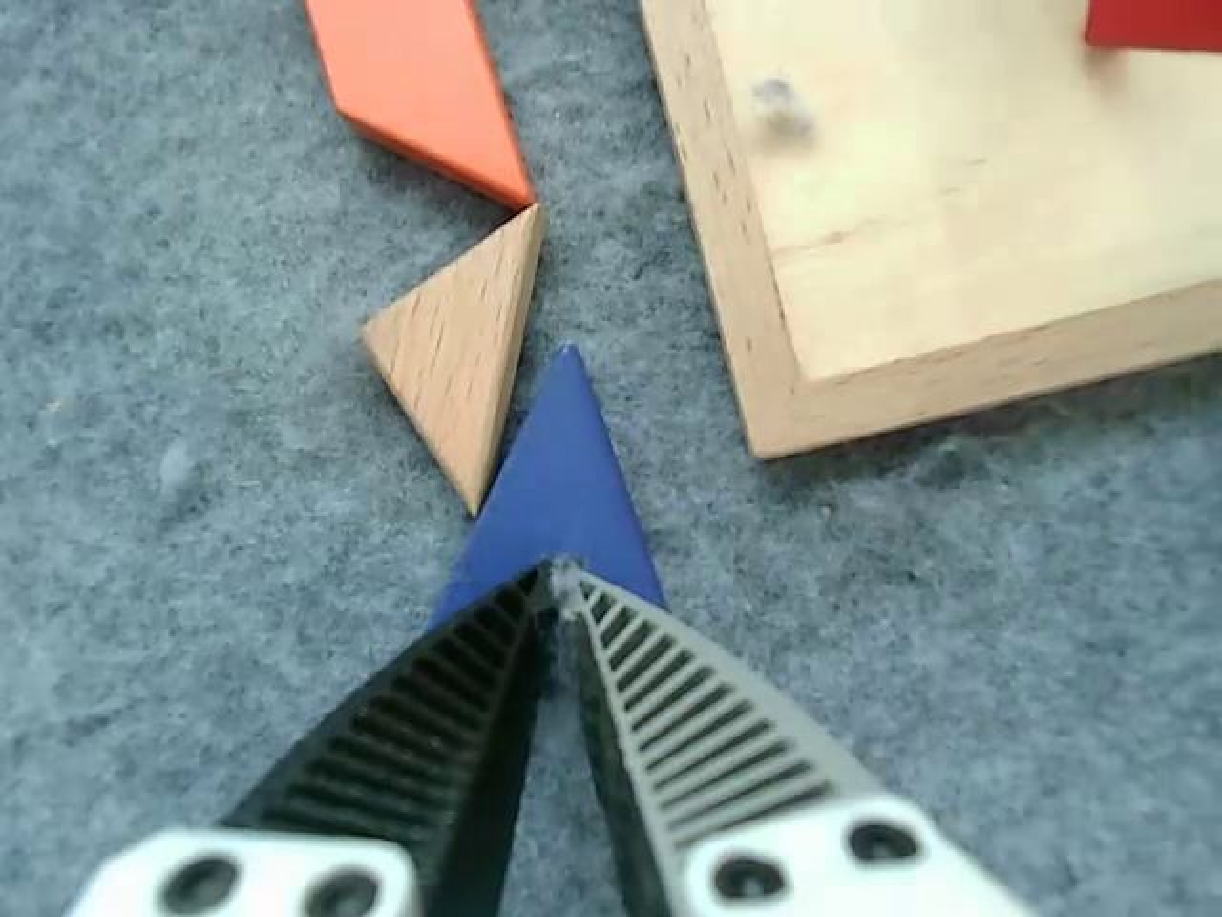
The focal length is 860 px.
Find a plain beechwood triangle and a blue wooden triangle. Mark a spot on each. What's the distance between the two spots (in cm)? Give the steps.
Plain beechwood triangle: at (455, 352), depth ≈ 13.1 cm
Blue wooden triangle: at (558, 488), depth ≈ 12.7 cm
Gap in the image plane ≈ 2.6 cm
Depth gap = 13.1 - 12.7 = 0.4 cm
Distance = √(gap in the image plane² + depth gap²) = √(2.6² + 0.4²) = 2.6 cm
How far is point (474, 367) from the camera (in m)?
0.13
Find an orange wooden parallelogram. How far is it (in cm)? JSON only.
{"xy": [419, 85], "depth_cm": 13.4}
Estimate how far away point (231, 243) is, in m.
0.15
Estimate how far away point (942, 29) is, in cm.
13.1
